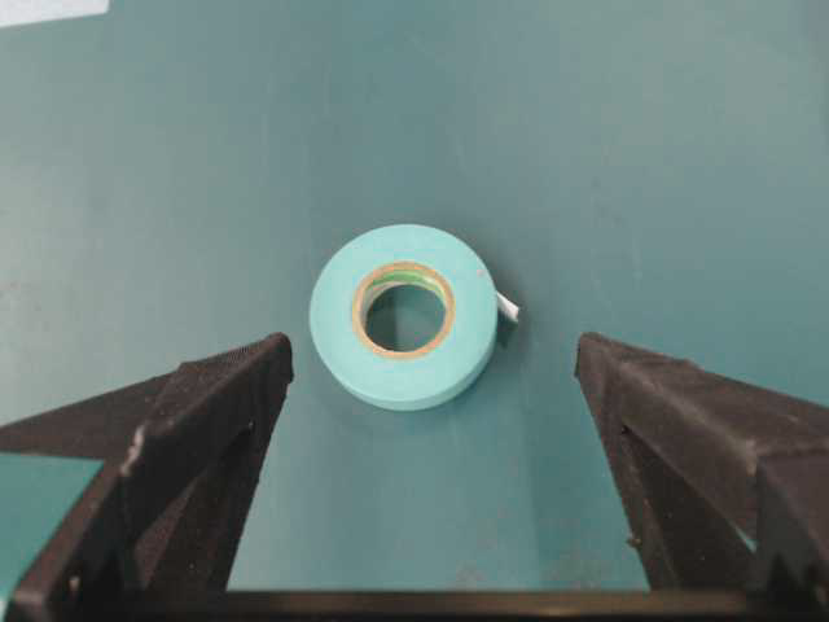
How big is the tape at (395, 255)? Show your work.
Physical span ≈ 5.3 cm
Edges: (309, 309), (495, 325)
Apparent span = √((495 - 309)² + (325 - 309)²) = 187 px
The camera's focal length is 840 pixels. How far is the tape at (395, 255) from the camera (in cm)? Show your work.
Depth = focal length × physical span / apparent span = 840 × 5.3 / 187 = 23.8 cm
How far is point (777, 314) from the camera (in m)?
0.237
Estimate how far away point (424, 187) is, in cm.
26.2
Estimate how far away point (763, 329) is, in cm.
23.6
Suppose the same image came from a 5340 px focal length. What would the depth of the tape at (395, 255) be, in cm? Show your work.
Depth = focal length × physical span / apparent span = 5340 × 5.3 / 187 = 151.3 cm
